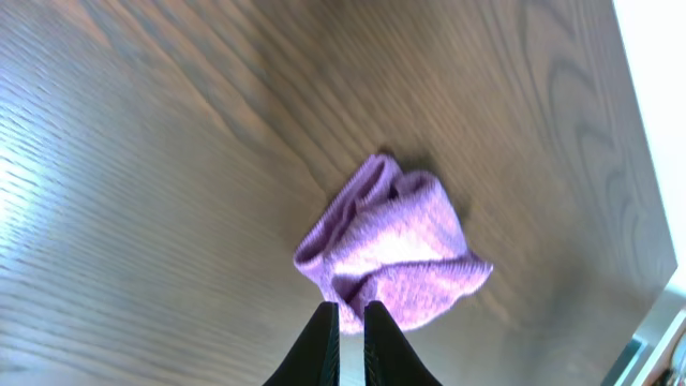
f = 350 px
1. The fabric: how wide? Round it. Answer in a sentence.
The width across the fabric works out to 0.12 m.
2. Along the viewing direction, how far away is the fabric? Round it. Answer in a sentence.
From the look of it, the fabric is 0.25 m from the camera.
